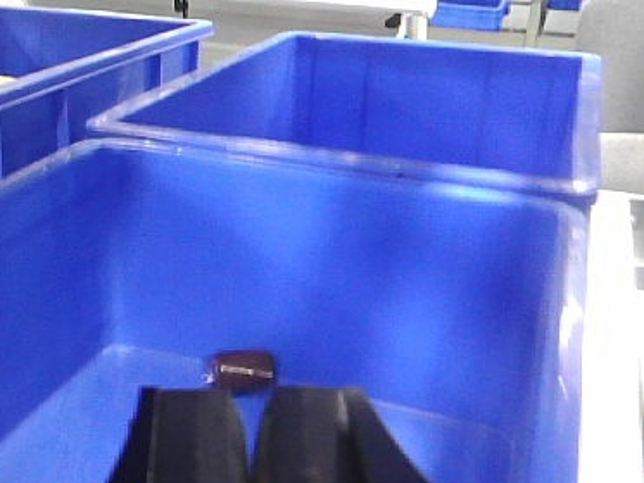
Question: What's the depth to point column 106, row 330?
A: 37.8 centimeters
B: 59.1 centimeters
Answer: B

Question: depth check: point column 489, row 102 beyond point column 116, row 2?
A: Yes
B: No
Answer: B

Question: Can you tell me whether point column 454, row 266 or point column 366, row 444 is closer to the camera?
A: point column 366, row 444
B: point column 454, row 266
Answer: A

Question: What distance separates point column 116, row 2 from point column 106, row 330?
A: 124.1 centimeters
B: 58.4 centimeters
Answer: A

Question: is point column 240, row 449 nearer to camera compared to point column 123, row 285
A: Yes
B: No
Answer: A

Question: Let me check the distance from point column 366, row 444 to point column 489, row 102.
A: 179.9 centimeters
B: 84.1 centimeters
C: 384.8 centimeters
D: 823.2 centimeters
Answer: B

